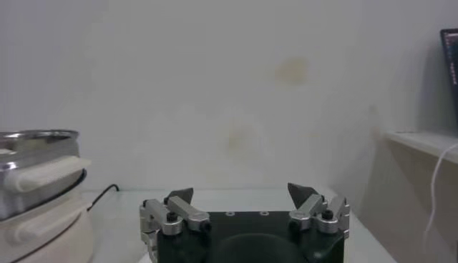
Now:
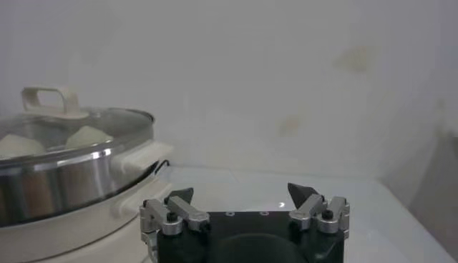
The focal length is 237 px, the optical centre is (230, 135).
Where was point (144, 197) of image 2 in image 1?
[52, 218]
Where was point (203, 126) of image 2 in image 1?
[151, 146]
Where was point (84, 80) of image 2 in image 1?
[23, 105]
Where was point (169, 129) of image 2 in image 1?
[116, 152]
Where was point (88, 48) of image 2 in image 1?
[26, 73]
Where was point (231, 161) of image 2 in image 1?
[183, 180]
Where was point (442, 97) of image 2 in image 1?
[373, 104]
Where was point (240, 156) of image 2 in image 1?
[192, 175]
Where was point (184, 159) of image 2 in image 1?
[134, 182]
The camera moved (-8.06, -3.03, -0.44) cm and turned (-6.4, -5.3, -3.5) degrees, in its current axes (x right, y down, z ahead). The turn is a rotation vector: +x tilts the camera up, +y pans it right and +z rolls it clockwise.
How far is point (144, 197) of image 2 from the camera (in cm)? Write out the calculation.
In image 1: (52, 218)
Lens distortion: small
Corrected for the turn = (52, 218) rotated by (6.4, 5.3, 3.5) degrees = (85, 176)
Parallax in x = 85 - 144 = -59 px
Pixels from centre = 85 - 230 = -145 px
Depth = (focal length · move right - pixels from centre · move ahead) / parallax = (237 · (-8.06) - (-145) · (-0.44)) / (-59) = (-1910.22 - 63.8) / (-59) = -1974.02 / (-59) = 33.5 cm
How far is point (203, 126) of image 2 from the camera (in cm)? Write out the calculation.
In image 1: (151, 146)
Lens distortion: small
Corrected for the turn = (151, 146) rotated by (6.4, 5.3, 3.5) degrees = (175, 115)
Parallax in x = 175 - 203 = -28 px
Pixels from centre = 175 - 230 = -55 px
Depth = (focal length · move right - pixels from centre · move ahead) / parallax = (237 · (-8.06) - (-55) · (-0.44)) / (-28) = (-1910.22 - 24.2) / (-28) = -1934.42 / (-28) = 69.1 cm
